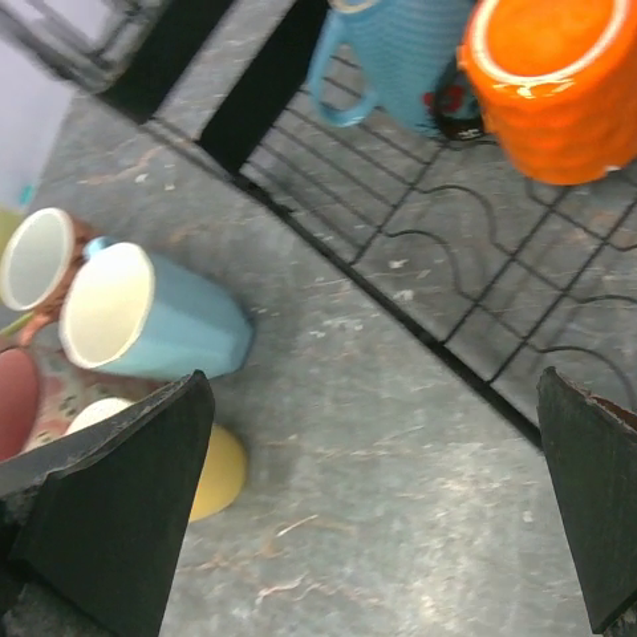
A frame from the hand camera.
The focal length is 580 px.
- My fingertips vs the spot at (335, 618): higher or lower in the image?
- higher
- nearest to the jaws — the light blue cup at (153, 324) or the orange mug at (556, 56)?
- the orange mug
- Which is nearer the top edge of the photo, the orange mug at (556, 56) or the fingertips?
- the orange mug at (556, 56)
